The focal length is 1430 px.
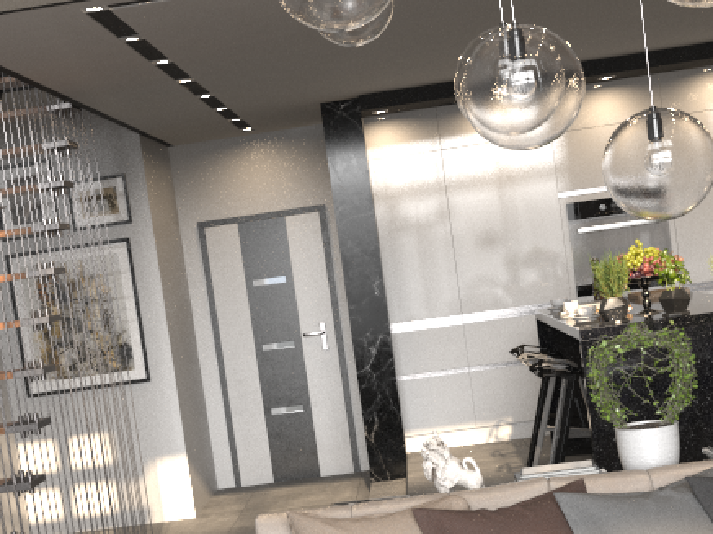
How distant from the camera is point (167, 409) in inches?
383

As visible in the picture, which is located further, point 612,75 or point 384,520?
point 612,75

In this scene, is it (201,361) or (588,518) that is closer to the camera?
(588,518)

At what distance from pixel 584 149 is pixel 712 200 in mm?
908

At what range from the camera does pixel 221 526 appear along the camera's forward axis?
30.3ft

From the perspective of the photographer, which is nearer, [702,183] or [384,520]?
[702,183]

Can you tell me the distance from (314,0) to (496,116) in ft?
1.50

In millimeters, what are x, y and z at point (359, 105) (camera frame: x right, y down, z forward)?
(16, -1026, 9342)

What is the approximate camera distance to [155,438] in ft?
31.9

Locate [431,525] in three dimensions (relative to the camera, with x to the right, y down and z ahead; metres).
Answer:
(0.23, 0.80, 4.40)

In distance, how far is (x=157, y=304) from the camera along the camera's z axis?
972 cm

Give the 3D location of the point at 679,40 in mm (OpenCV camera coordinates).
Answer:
(1945, -1353, 8917)

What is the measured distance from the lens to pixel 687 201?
3047 millimetres

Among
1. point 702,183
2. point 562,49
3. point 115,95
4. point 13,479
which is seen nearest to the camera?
point 562,49

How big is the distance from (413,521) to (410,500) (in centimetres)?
23

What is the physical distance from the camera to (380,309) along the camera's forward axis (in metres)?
9.47

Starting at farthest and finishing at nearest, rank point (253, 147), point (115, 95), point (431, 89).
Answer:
1. point (253, 147)
2. point (431, 89)
3. point (115, 95)

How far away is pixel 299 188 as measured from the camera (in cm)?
1088

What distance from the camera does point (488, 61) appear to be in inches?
109

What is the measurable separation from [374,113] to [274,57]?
248 centimetres

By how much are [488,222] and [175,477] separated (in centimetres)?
276

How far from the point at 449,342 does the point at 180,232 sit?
2.40 meters

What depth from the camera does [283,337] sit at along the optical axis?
1088 centimetres
